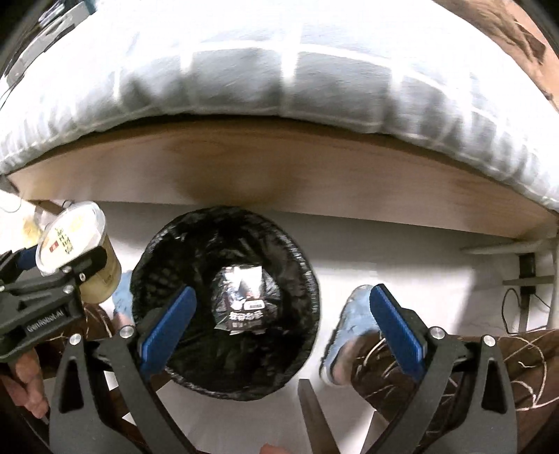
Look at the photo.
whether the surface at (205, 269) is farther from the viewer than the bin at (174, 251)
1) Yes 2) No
1)
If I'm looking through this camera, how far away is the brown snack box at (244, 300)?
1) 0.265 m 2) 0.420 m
2)
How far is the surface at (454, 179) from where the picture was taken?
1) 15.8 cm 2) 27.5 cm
1)
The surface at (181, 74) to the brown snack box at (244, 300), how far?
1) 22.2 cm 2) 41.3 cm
2)
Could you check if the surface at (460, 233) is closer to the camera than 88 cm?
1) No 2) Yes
2)
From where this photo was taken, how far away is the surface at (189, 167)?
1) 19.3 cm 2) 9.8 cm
1)
